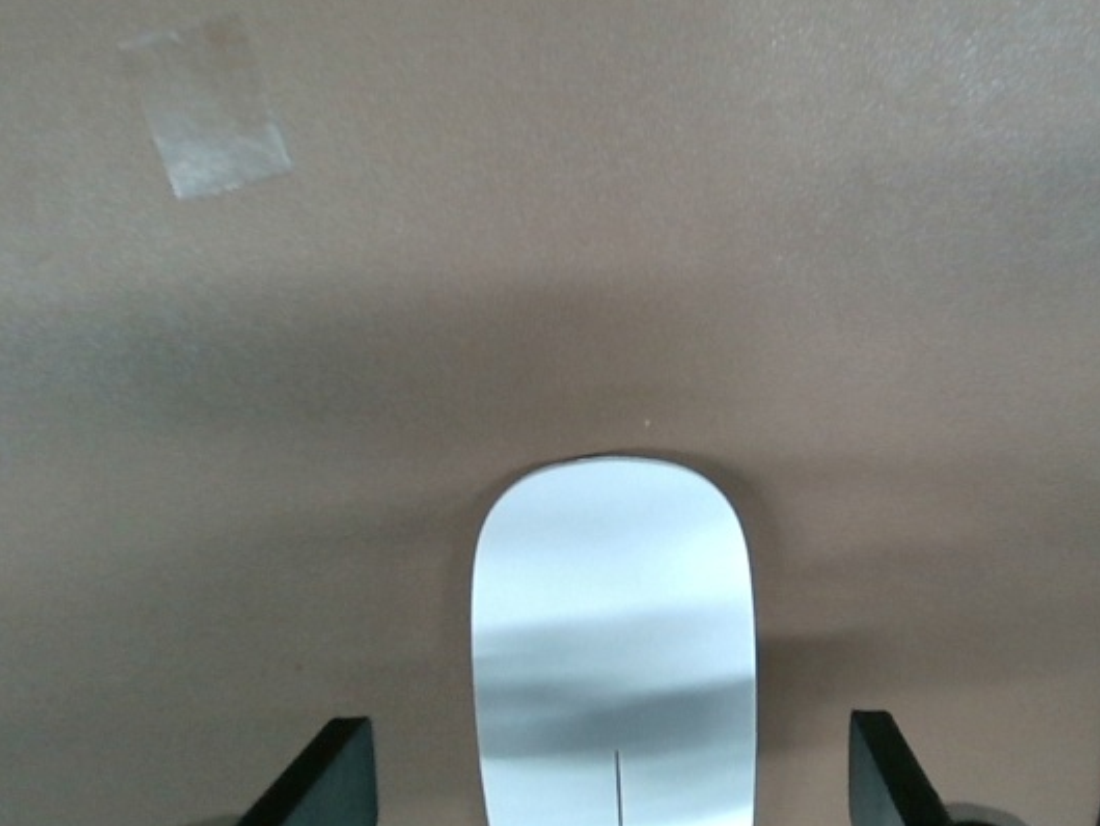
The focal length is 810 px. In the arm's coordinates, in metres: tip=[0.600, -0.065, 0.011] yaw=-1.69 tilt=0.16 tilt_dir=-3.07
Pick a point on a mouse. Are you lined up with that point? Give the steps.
Mouse: pixel (613, 690)
Going straight down, the gripper lands at: (617, 710)
Offset right in the picture: about -0.001 m
Offset up in the picture: about 0.005 m
Picture right, in the arm's axes = (cos(yaw), sin(yaw)) = (cos(-1.69), sin(-1.69)) = (-0.119, -0.993)
Picture up, in the arm's axes = (-sin(yaw), cos(yaw)) = (0.993, -0.119)
Move = offset right * picture right + offset up * picture up = -0.001 * (-0.119, -0.993) + 0.005 * (0.993, -0.119) = (0.005, 0.000) m
Target = tip + move = (0.600, -0.065) + (0.005, 0.000) = (0.605, -0.065) m
Distance to move = sqrt(0.005^2 + 0.000^2) = 0.005 m
Lined up (within 0.02 m)? 0.005 < 0.02, so yes
